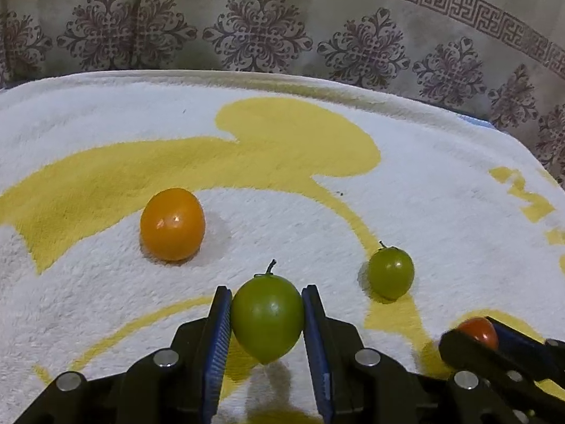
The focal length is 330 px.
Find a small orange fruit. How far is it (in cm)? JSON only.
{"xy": [173, 217], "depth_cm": 16.8}
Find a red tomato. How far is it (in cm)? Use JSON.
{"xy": [478, 327], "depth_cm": 12.8}
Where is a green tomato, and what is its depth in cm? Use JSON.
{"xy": [268, 318], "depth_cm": 10.9}
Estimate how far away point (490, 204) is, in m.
0.255
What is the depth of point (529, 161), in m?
0.345
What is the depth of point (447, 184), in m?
0.271
